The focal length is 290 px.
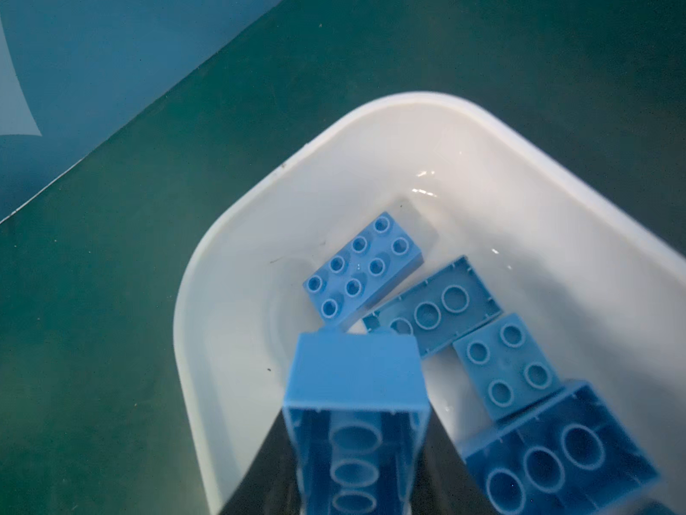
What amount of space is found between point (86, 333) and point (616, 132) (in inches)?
15.52

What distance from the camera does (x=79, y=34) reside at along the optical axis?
0.269 m

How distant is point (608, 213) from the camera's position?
9.2cm

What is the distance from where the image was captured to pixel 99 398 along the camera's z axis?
0.715 ft

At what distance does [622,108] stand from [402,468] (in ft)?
0.714

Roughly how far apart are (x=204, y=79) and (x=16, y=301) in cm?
27.5

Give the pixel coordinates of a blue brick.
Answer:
(355,378)

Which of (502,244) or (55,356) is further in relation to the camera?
(55,356)

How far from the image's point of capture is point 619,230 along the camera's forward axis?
0.091 meters

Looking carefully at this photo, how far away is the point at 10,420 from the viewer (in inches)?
9.37

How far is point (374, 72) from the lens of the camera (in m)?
0.230

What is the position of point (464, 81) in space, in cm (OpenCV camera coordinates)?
(8.8, -12.0, 20.1)

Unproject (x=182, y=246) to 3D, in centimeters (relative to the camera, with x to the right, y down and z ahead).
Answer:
(-13.2, -0.9, 23.8)

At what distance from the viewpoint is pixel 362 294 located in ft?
0.516

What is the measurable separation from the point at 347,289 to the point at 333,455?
90 millimetres

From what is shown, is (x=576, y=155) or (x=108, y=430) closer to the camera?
(x=576, y=155)

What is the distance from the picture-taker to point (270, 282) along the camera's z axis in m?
0.166

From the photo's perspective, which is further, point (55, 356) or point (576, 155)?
point (55, 356)
